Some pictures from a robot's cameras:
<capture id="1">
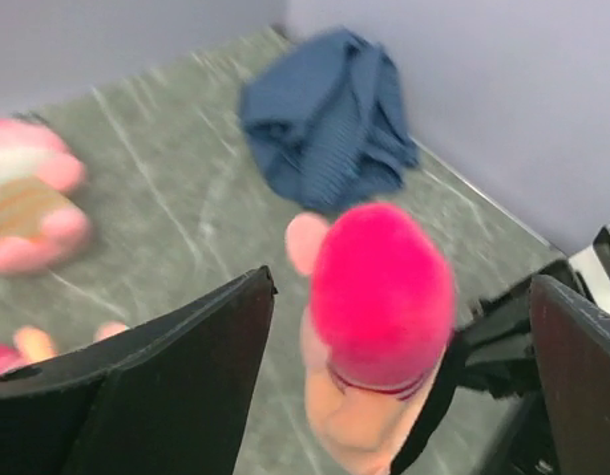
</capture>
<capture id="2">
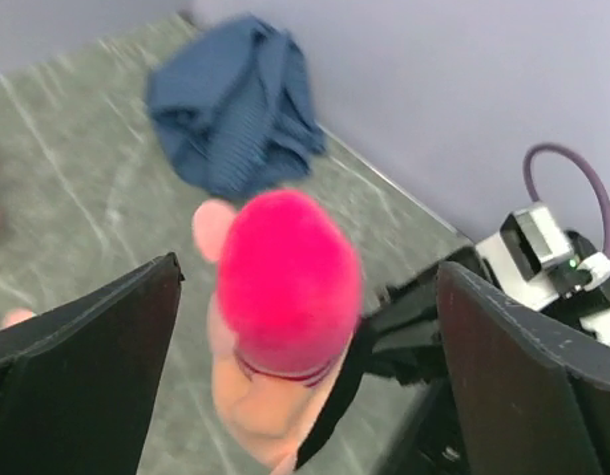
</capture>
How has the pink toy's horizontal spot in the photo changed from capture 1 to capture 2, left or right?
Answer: left
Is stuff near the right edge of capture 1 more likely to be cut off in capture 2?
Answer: no
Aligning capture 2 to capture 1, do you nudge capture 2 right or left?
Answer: right
